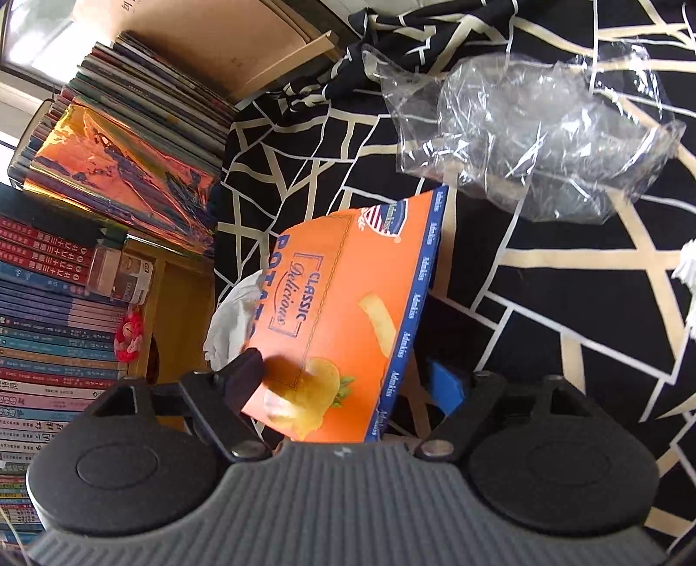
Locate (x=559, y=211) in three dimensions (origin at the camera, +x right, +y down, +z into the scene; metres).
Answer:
(0.094, -0.031, 0.119)

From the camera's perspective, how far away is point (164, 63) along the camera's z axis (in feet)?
0.842

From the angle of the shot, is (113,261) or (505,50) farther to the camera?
(113,261)

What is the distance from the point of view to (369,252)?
15.2 centimetres

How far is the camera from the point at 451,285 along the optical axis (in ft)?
0.551

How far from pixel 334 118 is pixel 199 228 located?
0.577 feet

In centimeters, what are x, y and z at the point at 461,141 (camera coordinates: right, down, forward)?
(5.2, -6.2, 12.9)

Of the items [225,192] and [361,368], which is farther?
[225,192]

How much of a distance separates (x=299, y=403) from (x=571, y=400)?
0.112 metres

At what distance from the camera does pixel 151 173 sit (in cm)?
27.5

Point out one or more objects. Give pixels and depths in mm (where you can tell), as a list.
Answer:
- crumpled clear plastic bag (522,131)
- white tissue (231,322): 254 mm
- orange potato chip box (339,314): 148 mm
- black patterned cloth (566,314): 123 mm

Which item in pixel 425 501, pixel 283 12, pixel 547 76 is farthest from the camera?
pixel 283 12

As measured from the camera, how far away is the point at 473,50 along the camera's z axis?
0.189 meters

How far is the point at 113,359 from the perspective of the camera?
0.276 meters

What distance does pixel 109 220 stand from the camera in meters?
0.253

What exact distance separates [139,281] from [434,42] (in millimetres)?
333

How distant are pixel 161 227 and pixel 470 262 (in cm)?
28.0

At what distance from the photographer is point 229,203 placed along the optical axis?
31.5 cm
